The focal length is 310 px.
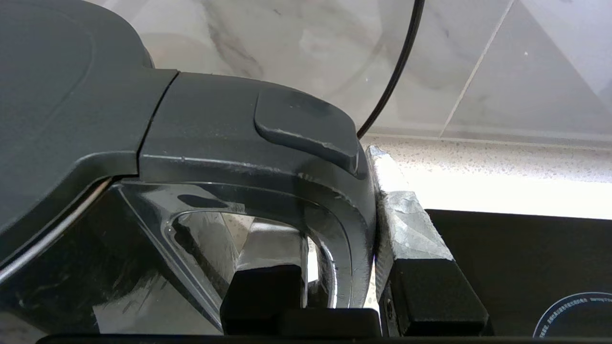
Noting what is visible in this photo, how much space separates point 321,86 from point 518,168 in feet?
0.849

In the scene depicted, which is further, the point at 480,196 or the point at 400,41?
the point at 480,196

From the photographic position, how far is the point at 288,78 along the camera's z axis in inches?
12.16

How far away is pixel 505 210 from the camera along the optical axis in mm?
350

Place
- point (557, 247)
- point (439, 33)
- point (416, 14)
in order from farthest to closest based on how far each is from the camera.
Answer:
point (557, 247) → point (439, 33) → point (416, 14)

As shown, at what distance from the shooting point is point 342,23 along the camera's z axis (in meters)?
0.264

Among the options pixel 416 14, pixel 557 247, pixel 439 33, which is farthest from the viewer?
pixel 557 247

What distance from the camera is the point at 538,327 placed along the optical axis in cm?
27.4

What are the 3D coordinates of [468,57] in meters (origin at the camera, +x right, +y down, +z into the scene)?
(0.147, -0.104, 0.282)

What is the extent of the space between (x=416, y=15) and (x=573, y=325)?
30.4cm

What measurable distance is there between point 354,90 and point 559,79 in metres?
0.194

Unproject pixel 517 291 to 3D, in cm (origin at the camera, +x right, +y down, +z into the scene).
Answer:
(20.3, 11.5, 29.4)

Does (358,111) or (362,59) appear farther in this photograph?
(358,111)

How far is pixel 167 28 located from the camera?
0.902 ft

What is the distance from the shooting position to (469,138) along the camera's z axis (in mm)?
360

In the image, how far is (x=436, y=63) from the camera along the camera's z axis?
28.9cm

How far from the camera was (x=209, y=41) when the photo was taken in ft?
0.927

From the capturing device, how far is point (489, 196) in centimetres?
36.0

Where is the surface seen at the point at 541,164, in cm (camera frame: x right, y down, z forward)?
(28.1, -0.9, 36.8)

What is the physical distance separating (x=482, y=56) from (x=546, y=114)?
4.52 inches

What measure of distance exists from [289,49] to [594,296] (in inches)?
14.63

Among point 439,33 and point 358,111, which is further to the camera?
point 358,111

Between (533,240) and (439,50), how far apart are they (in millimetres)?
225
